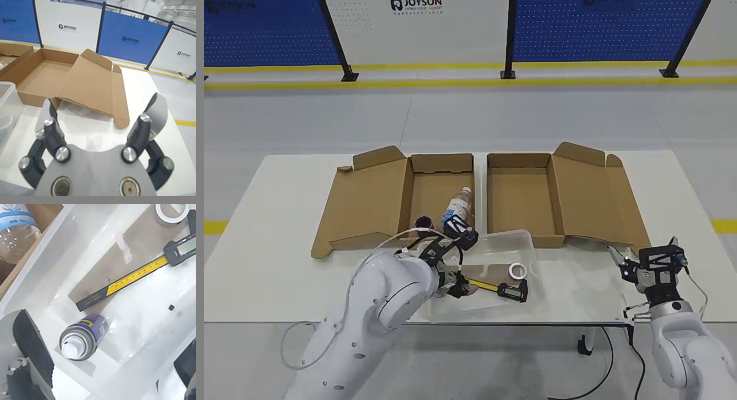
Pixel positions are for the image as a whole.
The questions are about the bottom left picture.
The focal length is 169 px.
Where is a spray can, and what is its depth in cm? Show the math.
Location: (82, 339)
Edge pixels: (75, 322), (93, 354)
Apparent size = sqrt((93 - 75)**2 + (354 - 322)**2) = 37 px
Actual size ~ 4.1 cm
Distance = focal length * actual size / apparent size = 169 * 4.1 / 37 = 18.7 cm
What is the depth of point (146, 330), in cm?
27.7
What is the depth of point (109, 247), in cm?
26.7
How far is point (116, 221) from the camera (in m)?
0.262
